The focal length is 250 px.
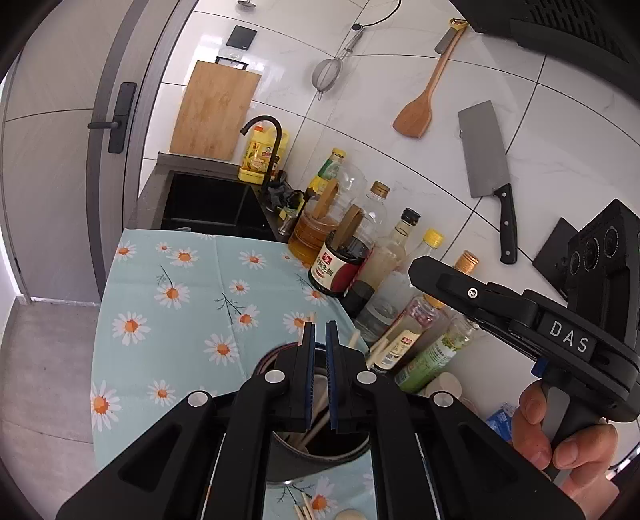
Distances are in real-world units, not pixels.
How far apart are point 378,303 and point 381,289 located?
2.7cm

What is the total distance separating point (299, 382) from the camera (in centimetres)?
8.1

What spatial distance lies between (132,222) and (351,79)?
772 millimetres

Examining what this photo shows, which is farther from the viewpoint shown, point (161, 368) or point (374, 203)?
point (374, 203)

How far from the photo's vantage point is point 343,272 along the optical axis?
19.96 inches

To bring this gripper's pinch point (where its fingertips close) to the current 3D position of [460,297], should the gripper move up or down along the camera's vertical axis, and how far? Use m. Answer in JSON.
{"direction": "up", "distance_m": 0.019}

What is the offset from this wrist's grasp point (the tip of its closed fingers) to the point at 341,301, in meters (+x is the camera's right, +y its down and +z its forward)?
(0.044, 0.038, 0.395)

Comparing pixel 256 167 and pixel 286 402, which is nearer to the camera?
pixel 286 402

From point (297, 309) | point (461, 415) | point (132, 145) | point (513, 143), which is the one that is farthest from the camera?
point (132, 145)

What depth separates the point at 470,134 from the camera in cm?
34.0

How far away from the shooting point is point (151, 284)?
13.82 inches

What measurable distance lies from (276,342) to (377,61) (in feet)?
2.62

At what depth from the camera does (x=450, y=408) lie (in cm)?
6.0

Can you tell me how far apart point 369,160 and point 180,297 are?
0.53m

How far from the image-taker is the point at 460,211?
0.38m

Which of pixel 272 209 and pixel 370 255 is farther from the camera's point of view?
pixel 272 209

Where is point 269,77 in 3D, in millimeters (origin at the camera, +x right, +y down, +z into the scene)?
(-193, -710, 708)

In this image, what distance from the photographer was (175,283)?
1.248 feet

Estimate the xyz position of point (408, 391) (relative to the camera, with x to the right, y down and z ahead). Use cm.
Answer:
(15.3, 21.8, 37.7)

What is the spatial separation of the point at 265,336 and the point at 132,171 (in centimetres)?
88.1

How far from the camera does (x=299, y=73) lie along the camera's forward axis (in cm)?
73.6

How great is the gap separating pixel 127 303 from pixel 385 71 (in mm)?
809

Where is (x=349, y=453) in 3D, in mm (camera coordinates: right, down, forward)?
(19, 126, 133)

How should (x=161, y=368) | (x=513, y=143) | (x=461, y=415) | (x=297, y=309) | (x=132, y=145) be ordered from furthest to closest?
(x=132, y=145) → (x=297, y=309) → (x=513, y=143) → (x=161, y=368) → (x=461, y=415)

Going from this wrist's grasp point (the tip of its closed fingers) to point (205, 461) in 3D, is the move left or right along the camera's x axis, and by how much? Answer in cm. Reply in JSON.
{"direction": "left", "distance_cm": 3.4}

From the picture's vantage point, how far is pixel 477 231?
1.165ft

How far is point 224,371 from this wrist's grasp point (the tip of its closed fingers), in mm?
245
